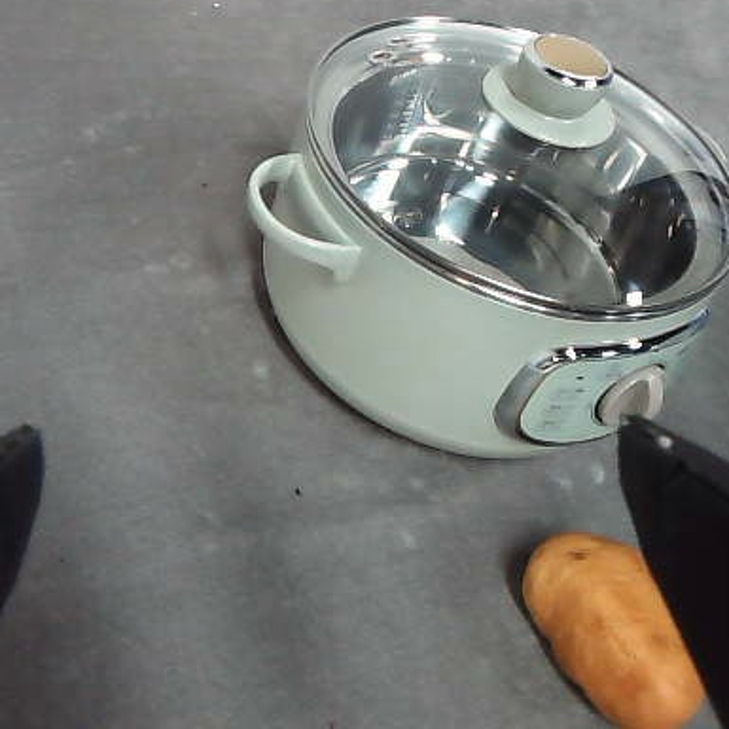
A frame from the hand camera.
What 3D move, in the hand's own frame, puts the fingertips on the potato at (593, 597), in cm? The gripper should go 11.7cm to the right, 19.9cm down and 19.7cm forward.
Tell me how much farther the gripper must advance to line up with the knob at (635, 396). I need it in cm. Around 25.4cm forward.
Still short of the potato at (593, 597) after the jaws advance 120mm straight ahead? Yes
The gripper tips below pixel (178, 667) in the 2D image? No.
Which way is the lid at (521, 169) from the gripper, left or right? Easy: right.
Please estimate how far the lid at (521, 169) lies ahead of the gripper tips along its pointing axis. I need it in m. Looks like 0.413m.
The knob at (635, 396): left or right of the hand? Right, I think.
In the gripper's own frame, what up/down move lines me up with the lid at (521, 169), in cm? In the gripper frame, the vertical correction needed to align with the lid at (521, 169) is 5.4cm down.
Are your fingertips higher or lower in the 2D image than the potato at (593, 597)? The fingertips are higher in the 2D image.
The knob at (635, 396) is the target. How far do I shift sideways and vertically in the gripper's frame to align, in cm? To line the gripper up with the knob at (635, 396) in its own frame, it should move 14.6cm to the right and 12.8cm down.
